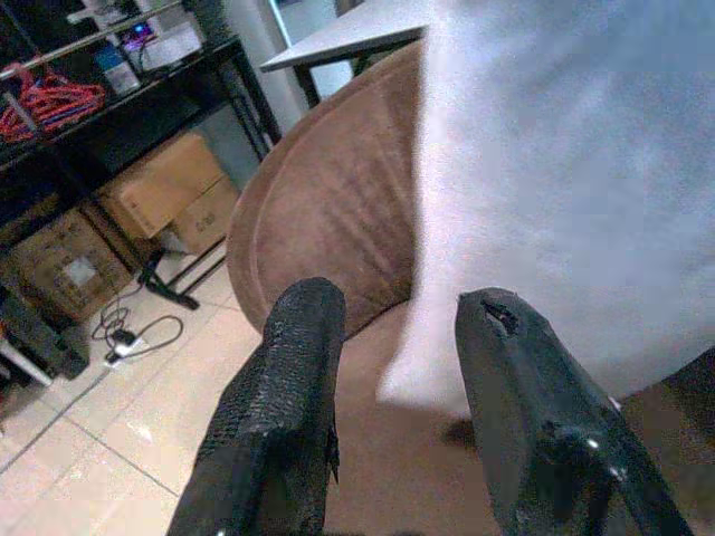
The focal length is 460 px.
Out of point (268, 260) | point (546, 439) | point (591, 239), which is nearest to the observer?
point (546, 439)

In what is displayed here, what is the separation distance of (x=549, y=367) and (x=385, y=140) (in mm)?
637

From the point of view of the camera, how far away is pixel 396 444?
0.530 m

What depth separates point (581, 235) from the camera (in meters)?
0.208

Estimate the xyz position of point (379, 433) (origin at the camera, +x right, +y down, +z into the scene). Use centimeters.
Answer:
(2.0, 20.1, 54.8)

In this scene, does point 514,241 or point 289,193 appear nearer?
point 514,241

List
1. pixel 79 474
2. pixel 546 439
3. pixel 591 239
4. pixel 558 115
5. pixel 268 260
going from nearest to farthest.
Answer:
pixel 546 439 < pixel 558 115 < pixel 591 239 < pixel 268 260 < pixel 79 474

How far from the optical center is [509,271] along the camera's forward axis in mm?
226

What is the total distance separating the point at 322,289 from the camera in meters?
0.092

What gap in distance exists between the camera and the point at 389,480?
1.644ft

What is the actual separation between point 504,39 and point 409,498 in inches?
17.81

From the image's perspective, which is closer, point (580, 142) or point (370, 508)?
point (580, 142)

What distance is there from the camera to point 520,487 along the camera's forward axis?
0.218 ft

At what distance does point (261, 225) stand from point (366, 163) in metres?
0.179

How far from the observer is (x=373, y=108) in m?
0.675

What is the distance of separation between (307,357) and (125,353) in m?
1.709

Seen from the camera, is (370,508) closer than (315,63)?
Yes

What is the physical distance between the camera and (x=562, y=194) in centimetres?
19.9

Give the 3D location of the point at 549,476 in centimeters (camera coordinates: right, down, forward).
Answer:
(2.6, 2.9, 6.2)

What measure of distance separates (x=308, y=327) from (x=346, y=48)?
89.7cm

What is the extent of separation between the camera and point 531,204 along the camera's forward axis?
205mm

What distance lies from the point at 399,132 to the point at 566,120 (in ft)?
1.658

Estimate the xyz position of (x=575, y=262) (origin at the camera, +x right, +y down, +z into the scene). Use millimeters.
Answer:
(102, -2, 217)
